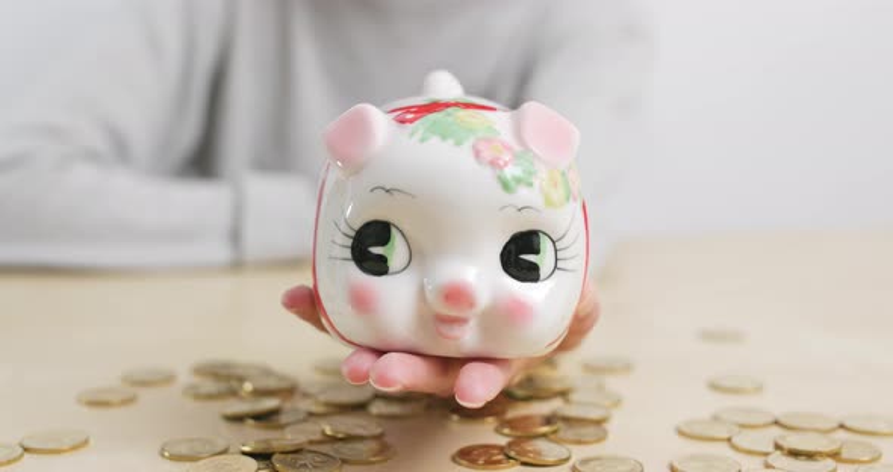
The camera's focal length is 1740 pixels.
Depth reading at the spot at (x=466, y=294)? Roughly is fine. Tell me briefly.

Around 488 mm.

Estimate how far from the lens the ceramic piggy bank at (x=450, y=226) is. Roughly is fine. Answer in a sentence.

It's roughly 492 mm from the lens.

Camera distance of the gold coin at (x=357, y=450)? Roughly is fine. Tell me briefly.

Looks like 541 mm.

Estimate how far the gold coin at (x=357, y=450) lies from the spot at (x=344, y=315) in the physical scene. Roughly is fine. Answer in a sentence.

The distance is about 57 mm.

distance from camera to the spot at (x=344, y=315)? Roughly is fine. Tell me briefly.

Maybe 505 mm.

